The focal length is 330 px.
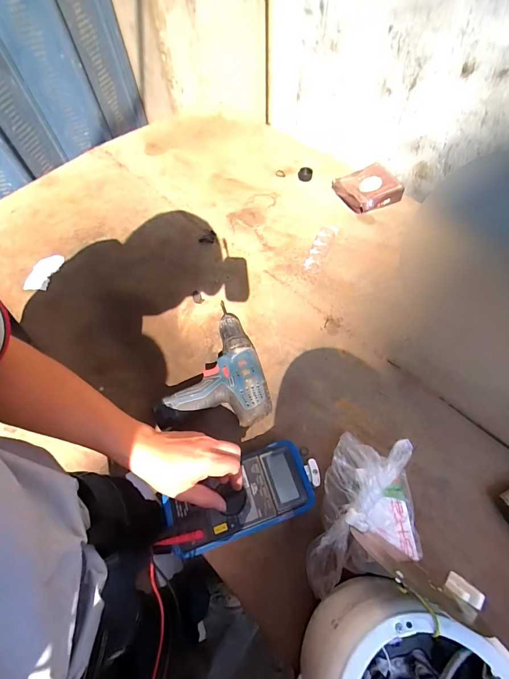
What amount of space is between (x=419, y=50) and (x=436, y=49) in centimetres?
5.2

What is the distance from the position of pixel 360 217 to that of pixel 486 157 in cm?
48.5

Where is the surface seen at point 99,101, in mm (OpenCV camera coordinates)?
(-532, -815, 1141)

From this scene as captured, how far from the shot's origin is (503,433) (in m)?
0.504

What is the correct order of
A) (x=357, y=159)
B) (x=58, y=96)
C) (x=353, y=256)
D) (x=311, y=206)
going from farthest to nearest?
1. (x=357, y=159)
2. (x=58, y=96)
3. (x=311, y=206)
4. (x=353, y=256)

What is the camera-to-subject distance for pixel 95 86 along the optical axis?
110.8cm

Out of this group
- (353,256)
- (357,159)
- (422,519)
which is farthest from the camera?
(357,159)

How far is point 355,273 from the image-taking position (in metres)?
0.665

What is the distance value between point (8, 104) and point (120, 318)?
780 millimetres

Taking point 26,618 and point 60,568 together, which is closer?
point 26,618

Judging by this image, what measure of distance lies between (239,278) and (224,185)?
0.291 metres

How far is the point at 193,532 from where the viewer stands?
1.361 feet

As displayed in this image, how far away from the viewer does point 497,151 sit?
0.887 meters

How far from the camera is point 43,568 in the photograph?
0.276 metres

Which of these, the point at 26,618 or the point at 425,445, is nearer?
the point at 26,618

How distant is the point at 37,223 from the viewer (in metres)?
0.770

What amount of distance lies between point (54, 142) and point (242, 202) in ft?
2.482

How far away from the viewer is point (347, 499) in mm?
419

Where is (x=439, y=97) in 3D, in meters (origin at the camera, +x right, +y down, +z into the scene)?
(0.490, -0.640, 0.881)

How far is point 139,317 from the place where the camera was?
2.124 feet

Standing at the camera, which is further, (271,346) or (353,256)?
(353,256)

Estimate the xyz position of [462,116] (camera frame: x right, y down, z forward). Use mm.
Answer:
(555, -594, 887)

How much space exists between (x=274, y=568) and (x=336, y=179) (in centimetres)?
78.6
